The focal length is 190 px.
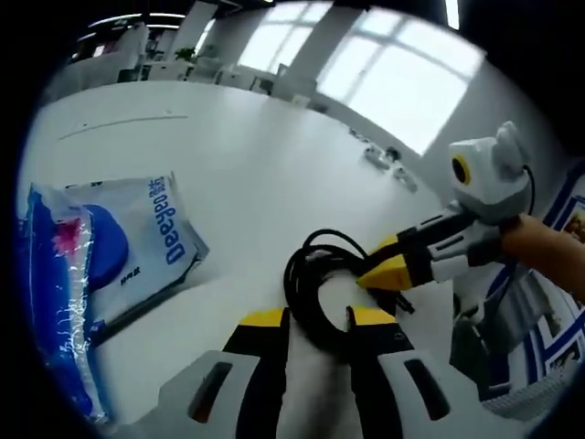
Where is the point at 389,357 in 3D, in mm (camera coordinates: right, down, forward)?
(30, 50, 57)

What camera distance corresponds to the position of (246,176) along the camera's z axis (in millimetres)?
223

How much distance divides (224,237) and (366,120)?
2.33 metres

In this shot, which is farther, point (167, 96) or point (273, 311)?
point (167, 96)

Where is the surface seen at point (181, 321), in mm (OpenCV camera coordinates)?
(-76, 56, 85)

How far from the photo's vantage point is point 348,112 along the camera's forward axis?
207.1cm

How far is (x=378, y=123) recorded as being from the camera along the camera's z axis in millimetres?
1925

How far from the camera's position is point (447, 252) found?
0.12m

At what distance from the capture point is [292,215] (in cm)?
21.1

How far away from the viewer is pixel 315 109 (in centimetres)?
228.2

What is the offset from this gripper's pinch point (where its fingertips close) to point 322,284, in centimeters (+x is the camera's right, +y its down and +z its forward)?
(1.2, 0.0, 3.5)

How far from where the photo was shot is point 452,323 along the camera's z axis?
0.659 ft

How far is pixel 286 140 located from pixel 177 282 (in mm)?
380

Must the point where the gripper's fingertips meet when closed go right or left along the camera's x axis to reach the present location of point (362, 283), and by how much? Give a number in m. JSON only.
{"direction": "right", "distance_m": 0.051}

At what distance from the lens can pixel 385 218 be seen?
33.7cm

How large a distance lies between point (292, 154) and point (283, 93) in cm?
104.7

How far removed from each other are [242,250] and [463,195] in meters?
0.20

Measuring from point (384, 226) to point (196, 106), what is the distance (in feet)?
1.61

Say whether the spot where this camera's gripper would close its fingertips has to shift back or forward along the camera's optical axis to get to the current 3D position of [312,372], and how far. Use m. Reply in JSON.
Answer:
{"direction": "back", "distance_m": 0.026}

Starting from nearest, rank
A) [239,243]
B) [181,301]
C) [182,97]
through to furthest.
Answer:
[181,301]
[239,243]
[182,97]

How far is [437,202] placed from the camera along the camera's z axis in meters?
0.96

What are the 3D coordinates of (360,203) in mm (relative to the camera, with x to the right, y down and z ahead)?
(86, -37, 327)

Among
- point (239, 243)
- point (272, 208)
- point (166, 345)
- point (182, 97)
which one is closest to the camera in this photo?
point (166, 345)

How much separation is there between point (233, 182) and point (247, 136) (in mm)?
167

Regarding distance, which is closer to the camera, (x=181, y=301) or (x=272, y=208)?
(x=181, y=301)

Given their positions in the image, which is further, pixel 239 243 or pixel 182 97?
pixel 182 97

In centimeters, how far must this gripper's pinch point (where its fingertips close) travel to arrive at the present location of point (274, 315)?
3.2
